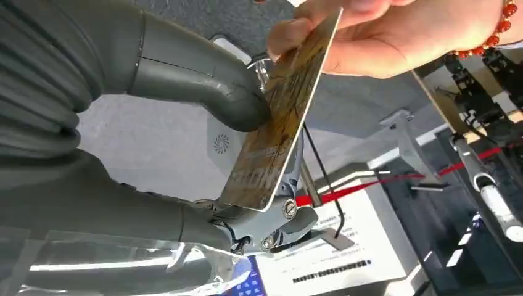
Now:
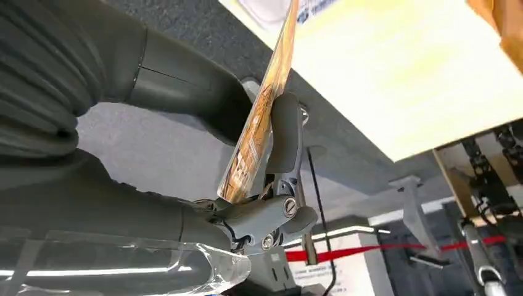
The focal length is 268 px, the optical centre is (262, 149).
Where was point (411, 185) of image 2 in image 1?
[402, 119]
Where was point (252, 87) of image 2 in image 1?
[225, 46]
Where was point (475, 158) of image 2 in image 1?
[457, 74]
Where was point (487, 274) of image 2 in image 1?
[481, 180]
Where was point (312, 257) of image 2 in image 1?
[316, 199]
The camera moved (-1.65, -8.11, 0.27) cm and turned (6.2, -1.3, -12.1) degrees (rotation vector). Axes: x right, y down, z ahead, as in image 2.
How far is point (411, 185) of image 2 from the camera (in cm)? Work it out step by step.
In image 1: (402, 119)
Lens distortion: small
With the camera's turn undone = (402, 119) rotated by (-6.2, 1.3, 12.1) degrees = (410, 179)
Shift in y = 179 - 185 = -6 px, too small to triangulate
Depth ≈ 337.7 cm
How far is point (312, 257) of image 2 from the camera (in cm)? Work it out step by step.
In image 1: (316, 199)
Lens distortion: small
With the camera's turn undone = (316, 199) rotated by (-6.2, 1.3, 12.1) degrees = (309, 241)
Shift in y = 241 - 257 = -16 px
Pixels from centre = 241 - 149 = 92 px
Depth = (focal length * move down - pixels from centre * move ahead) / shift = (268 * (-8.11) - 92 * 0.27) / (-16) = (-2173.48 - 24.84) / (-16) = -2198.32 / (-16) = 137.4 cm
